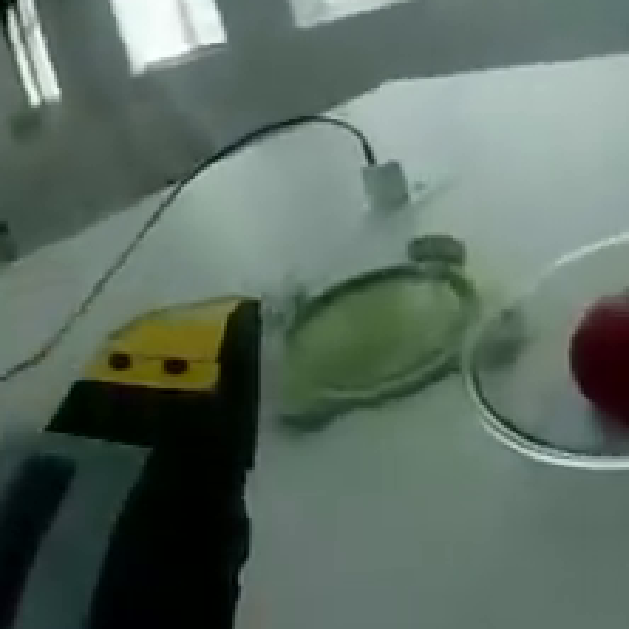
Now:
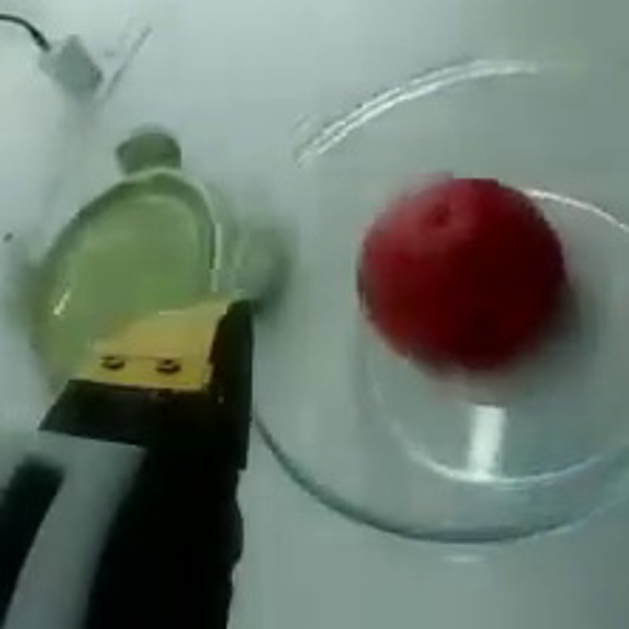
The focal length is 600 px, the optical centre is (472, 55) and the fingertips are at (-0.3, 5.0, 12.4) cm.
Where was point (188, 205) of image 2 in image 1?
[458, 289]
